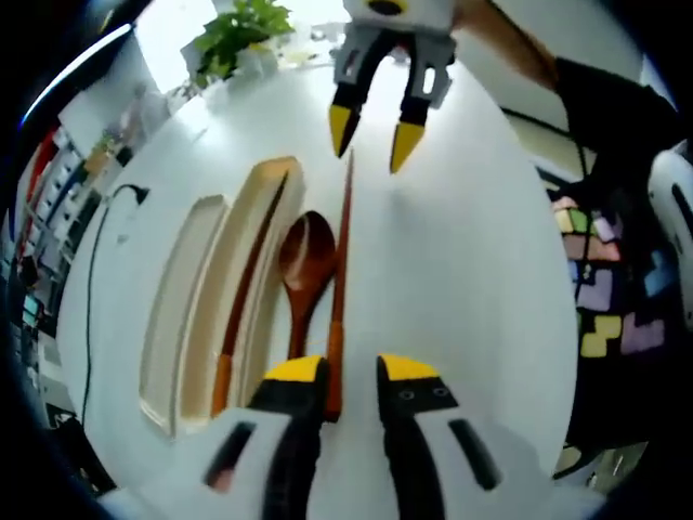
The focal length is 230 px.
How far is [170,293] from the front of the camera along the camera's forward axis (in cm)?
16.3

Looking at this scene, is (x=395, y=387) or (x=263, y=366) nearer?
(x=395, y=387)

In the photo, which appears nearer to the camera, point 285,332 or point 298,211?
point 285,332

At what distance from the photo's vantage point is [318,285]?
5.56 inches

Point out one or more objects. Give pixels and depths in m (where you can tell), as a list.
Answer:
- beige cutlery case (271, 193): 0.199 m
- potted plant (240, 30)
- brown wooden spoon (304, 255): 0.145 m
- long wooden chopstick (340, 282): 0.146 m

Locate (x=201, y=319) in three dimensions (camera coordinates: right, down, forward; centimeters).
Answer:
(-11.1, 4.5, 13.5)

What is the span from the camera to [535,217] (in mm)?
152

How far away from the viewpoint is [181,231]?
19.7 cm

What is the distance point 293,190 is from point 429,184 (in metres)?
0.116

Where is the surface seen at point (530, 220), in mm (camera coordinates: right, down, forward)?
(154, -32, 152)

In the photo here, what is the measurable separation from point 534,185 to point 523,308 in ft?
0.452

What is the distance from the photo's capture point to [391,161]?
0.171m

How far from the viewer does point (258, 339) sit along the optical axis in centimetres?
12.5

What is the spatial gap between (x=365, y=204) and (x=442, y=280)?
0.085 metres

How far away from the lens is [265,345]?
132 mm

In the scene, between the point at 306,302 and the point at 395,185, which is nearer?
the point at 306,302

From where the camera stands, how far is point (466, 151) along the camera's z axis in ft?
0.661

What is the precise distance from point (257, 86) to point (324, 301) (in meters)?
0.662
